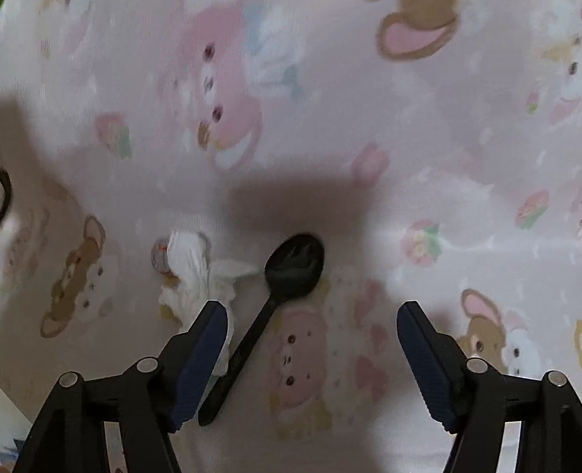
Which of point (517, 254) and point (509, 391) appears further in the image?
point (517, 254)

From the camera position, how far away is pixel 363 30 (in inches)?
3.56

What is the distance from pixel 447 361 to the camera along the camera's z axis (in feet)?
0.24

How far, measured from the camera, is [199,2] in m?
0.09

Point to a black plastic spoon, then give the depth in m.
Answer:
(284,274), 0.157 m

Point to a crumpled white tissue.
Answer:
[197,274]

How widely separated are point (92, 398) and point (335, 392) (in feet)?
0.35

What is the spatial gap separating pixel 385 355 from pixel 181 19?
0.18 meters

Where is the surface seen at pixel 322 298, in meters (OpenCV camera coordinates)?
(0.017, 0.033, 0.156)

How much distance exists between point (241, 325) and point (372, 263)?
0.261 feet

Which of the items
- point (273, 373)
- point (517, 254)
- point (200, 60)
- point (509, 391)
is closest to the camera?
point (509, 391)

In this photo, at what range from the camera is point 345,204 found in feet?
0.52

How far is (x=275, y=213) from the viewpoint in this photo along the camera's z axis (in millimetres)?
165

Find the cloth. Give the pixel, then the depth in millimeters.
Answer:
(410, 143), 127 millimeters

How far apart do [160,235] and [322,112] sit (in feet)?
0.42

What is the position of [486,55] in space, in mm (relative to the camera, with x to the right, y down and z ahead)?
(80, -75, 86)

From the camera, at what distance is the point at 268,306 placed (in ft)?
0.50

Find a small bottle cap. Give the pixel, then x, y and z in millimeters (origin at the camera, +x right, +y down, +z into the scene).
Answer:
[160,254], at (-81, 12, 171)

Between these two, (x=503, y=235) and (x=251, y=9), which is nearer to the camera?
(x=251, y=9)

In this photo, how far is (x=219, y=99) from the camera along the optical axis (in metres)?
0.12

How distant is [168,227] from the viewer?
0.596ft
